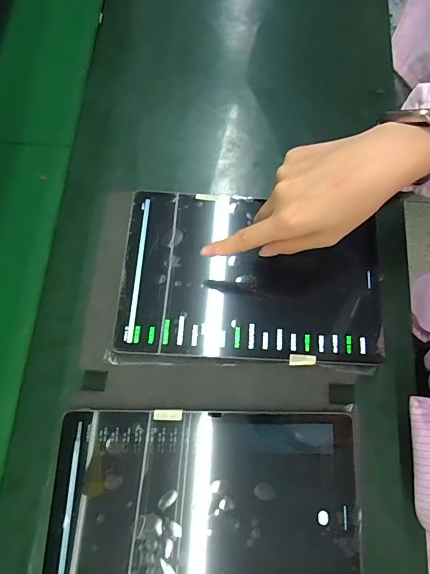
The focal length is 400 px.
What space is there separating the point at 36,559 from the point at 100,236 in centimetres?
29.7

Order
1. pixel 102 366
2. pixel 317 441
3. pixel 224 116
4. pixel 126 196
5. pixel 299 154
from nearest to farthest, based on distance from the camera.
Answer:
pixel 299 154
pixel 317 441
pixel 102 366
pixel 126 196
pixel 224 116

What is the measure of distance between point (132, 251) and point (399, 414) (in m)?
0.307

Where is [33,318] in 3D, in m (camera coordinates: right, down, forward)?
(-0.188, 0.033, 0.436)

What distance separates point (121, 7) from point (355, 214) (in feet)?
1.664

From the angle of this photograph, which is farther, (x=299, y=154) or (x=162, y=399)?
(x=162, y=399)

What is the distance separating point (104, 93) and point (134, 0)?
0.193 metres

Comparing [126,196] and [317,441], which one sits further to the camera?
[126,196]

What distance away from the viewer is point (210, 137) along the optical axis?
1.607 ft

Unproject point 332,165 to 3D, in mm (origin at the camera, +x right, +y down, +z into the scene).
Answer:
(84, -86, 274)

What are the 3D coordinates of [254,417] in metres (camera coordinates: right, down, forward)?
(0.035, 0.116, 0.355)

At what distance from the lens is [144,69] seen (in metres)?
0.527

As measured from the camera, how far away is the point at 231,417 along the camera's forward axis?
35.5 centimetres

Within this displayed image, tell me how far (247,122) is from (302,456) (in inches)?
15.23

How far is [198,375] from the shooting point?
36.9cm

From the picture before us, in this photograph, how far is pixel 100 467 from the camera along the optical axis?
350 millimetres

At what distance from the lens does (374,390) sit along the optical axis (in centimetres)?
38.8

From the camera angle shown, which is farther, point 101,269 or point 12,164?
point 12,164

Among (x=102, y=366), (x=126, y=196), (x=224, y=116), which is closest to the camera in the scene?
(x=102, y=366)

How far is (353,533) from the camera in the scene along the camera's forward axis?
1.059 ft

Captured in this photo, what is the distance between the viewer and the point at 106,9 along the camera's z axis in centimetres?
56.6

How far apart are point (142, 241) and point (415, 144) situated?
26.1 cm

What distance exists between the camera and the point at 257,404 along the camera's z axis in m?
0.366
